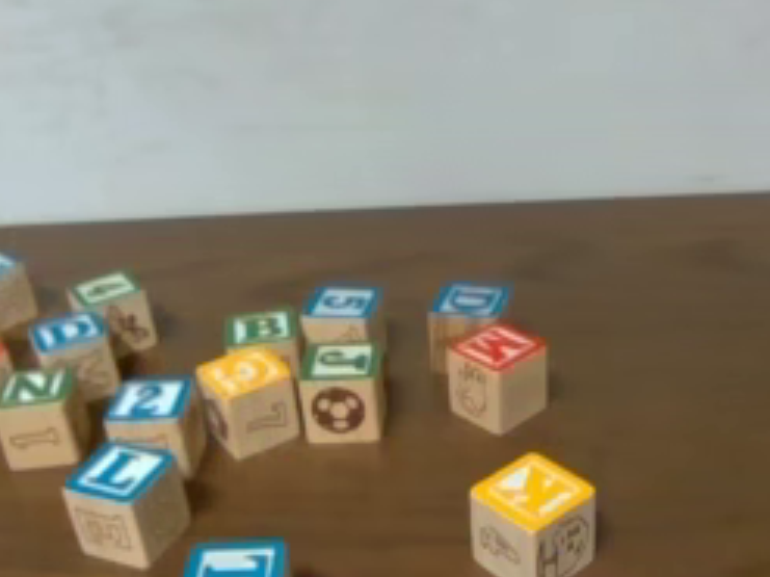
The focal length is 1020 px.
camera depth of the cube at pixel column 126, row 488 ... 35 centimeters
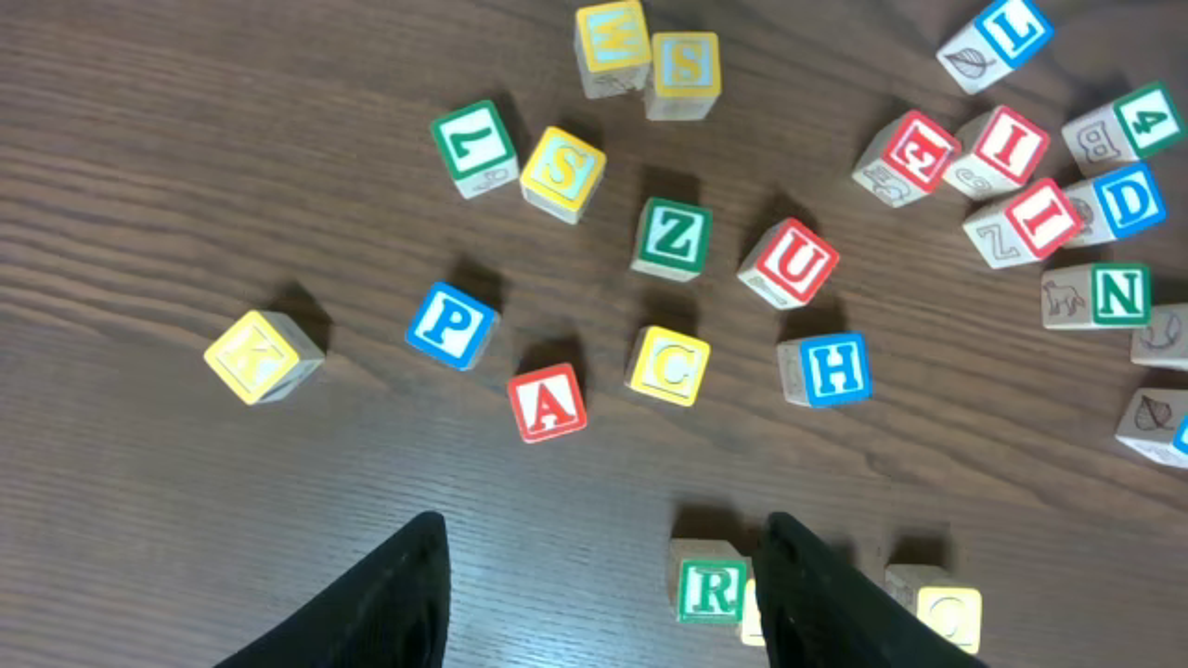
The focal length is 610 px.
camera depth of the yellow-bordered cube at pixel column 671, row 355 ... 27 centimeters
